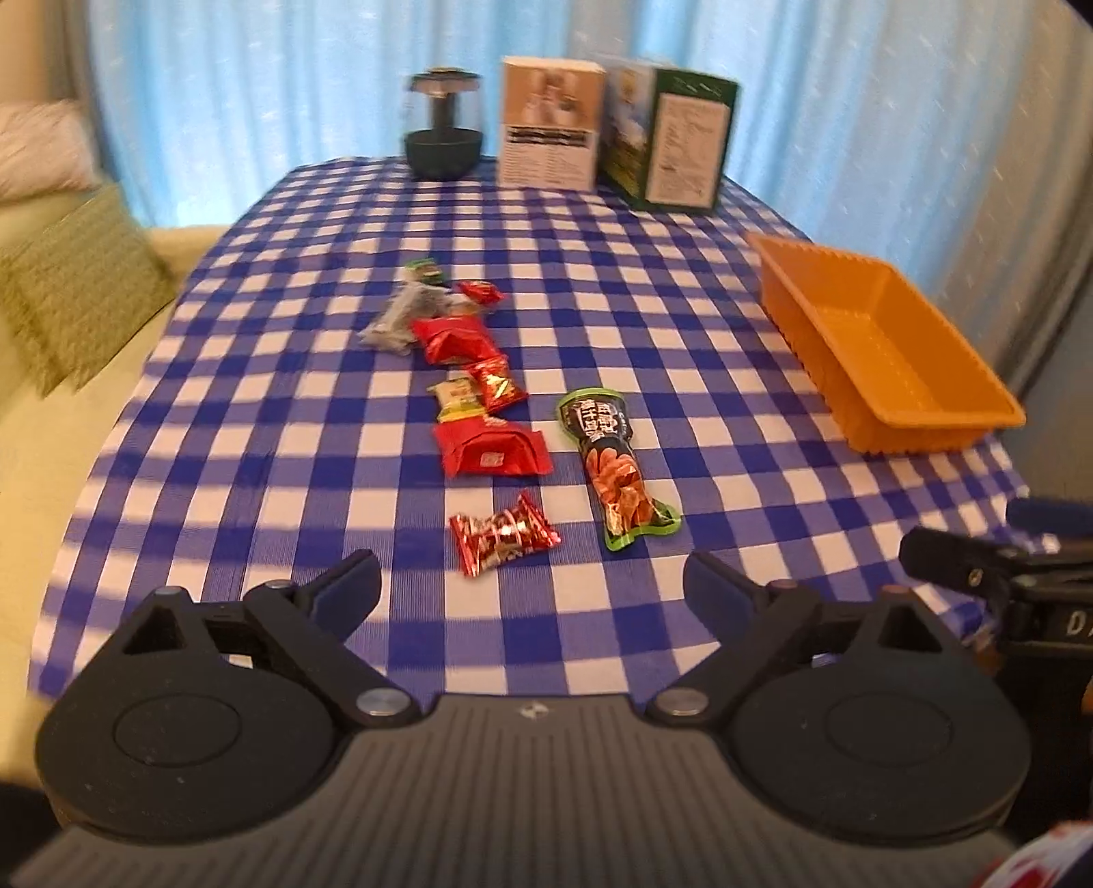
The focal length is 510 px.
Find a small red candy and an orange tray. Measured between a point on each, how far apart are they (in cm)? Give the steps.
Small red candy: pixel (518, 531), depth ≈ 26.7 cm
Orange tray: pixel (901, 380), depth ≈ 41.9 cm
Gap across the image ≈ 39.7 cm
Depth gap = 41.9 - 26.7 = 15.2 cm
Straight-line distance = √(gap across the image² + depth gap²) = √(39.7² + 15.2²) = 42.5 cm
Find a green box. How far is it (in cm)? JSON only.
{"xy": [666, 128], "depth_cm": 54.6}
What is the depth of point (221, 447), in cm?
30.6
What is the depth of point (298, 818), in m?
0.04
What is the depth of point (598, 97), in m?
0.58
